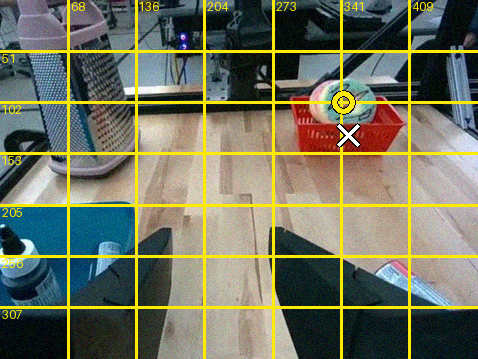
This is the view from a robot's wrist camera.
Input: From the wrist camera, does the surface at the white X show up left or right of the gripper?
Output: right
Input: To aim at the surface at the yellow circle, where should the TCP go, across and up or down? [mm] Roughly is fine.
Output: right by 210 millimeters, then up by 5 millimeters
